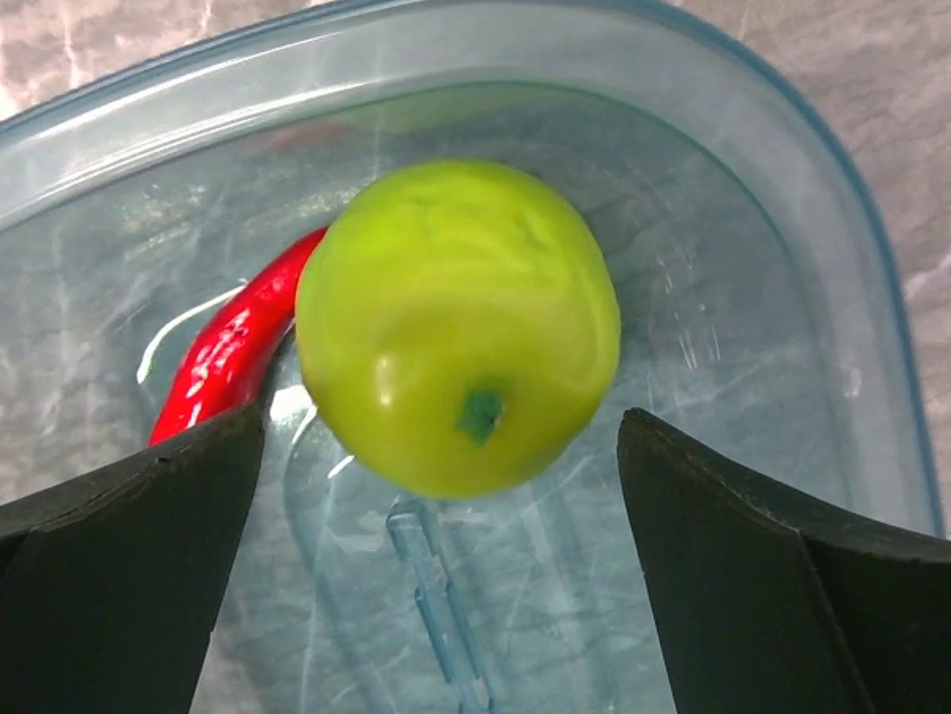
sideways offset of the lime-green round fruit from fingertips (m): right: 0.006
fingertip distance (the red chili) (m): 0.071
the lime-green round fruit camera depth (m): 0.126
